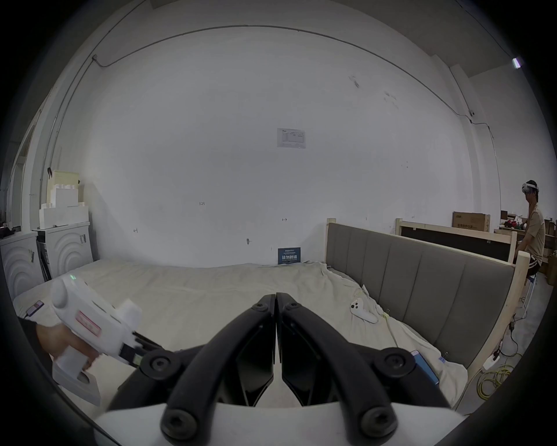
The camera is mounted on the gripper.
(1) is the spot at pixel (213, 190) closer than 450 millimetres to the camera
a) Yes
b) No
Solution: b)
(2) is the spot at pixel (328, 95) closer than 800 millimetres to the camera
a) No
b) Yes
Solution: a)
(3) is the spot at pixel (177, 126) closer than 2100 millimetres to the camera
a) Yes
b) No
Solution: a)
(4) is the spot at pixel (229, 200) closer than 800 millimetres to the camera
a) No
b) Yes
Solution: a)
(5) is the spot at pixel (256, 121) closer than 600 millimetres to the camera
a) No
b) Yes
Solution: a)
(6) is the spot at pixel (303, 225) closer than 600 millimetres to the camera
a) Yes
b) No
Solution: b)
